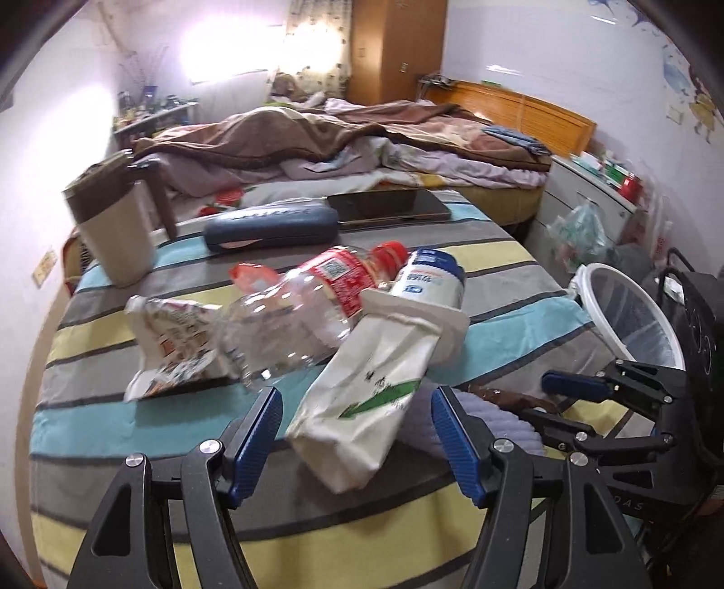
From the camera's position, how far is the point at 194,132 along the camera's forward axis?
747 millimetres

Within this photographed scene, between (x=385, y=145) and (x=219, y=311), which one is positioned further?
(x=385, y=145)

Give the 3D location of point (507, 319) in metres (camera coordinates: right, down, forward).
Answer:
(0.130, 0.001, 0.222)

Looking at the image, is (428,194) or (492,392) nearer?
(492,392)

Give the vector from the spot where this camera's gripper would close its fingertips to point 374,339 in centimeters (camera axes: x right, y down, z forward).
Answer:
(0.8, -2.4, 1.3)

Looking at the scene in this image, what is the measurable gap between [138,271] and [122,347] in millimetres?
98

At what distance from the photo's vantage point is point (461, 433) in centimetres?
8.3

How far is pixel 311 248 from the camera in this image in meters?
0.274

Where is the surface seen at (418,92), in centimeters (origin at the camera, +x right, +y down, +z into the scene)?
(44.9, -171.7, 157.4)

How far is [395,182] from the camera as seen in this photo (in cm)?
72.3

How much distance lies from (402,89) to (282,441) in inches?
92.71

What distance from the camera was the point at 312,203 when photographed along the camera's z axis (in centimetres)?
33.4

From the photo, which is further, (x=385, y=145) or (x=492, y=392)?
(x=385, y=145)

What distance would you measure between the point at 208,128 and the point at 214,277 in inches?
37.98

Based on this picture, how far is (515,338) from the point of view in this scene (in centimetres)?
20.8

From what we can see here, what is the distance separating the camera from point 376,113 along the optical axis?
132.9 centimetres

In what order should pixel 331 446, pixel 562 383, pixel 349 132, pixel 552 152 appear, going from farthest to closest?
1. pixel 552 152
2. pixel 349 132
3. pixel 562 383
4. pixel 331 446

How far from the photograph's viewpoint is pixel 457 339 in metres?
0.147

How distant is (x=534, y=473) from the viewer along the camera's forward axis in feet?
0.206

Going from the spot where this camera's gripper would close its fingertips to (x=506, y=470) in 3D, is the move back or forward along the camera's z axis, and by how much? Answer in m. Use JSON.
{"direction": "back", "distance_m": 0.068}

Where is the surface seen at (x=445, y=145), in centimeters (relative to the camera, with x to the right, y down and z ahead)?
(31.3, -63.2, 84.4)

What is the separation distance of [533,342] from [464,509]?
14.9 centimetres

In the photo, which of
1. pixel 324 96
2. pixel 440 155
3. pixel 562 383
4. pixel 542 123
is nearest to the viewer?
pixel 562 383

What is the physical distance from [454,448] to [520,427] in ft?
0.253

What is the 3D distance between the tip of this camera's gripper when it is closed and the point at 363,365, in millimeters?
13

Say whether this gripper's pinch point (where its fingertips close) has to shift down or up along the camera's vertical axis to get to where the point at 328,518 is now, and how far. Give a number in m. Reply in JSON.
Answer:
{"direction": "down", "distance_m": 0.071}

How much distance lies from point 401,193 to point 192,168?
539 millimetres
